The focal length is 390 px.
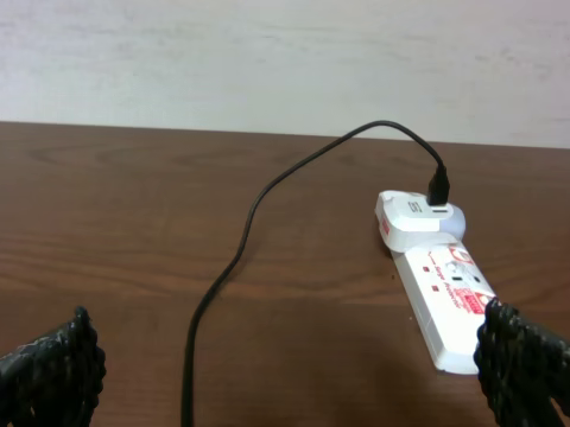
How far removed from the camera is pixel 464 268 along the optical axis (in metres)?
0.32

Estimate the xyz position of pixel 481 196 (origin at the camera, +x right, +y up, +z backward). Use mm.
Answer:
(244, 21, -478)

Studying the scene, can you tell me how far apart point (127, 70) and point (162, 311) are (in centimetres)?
40.1

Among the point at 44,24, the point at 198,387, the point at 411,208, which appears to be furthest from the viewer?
the point at 44,24

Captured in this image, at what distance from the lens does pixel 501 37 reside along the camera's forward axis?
533 mm

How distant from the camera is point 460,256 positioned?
0.33 metres

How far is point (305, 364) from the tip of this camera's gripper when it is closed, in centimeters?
18.5

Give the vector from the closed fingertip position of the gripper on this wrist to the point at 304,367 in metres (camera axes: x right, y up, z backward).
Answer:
(0.015, -0.071, -0.170)

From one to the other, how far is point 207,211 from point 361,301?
193 mm

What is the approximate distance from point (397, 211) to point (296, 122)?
311mm

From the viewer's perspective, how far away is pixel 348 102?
582 millimetres

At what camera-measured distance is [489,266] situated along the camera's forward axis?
1.199ft

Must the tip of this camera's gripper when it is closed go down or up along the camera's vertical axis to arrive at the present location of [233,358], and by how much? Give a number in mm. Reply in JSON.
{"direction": "down", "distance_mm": 67}

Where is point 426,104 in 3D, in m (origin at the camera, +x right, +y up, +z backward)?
(0.216, 0.165, -0.585)

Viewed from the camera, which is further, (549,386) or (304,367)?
(304,367)

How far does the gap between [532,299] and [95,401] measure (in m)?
0.35

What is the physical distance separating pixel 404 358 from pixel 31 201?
40.7cm

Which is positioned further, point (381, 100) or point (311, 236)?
point (381, 100)

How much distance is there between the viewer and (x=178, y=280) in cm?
32.8

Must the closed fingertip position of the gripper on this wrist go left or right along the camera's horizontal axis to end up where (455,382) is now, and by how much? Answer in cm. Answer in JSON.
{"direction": "right", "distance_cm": 11.6}

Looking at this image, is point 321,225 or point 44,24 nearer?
point 321,225

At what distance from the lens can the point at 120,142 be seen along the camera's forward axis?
0.55 metres

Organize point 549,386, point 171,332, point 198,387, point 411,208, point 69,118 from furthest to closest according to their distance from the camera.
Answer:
point 69,118
point 411,208
point 171,332
point 198,387
point 549,386

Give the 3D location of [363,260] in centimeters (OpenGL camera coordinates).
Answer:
(7.4, -4.4, -36.2)

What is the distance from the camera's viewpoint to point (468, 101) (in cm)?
58.3

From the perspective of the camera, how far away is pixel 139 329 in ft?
0.93

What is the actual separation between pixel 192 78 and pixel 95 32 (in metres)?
0.14
